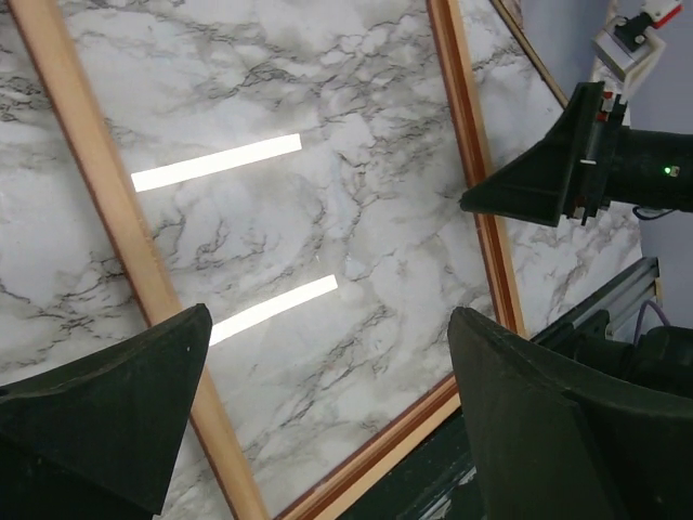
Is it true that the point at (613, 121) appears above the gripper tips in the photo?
Yes.
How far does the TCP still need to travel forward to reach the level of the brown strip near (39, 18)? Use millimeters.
Something like 143 millimeters.
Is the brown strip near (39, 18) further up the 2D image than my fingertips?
Yes.
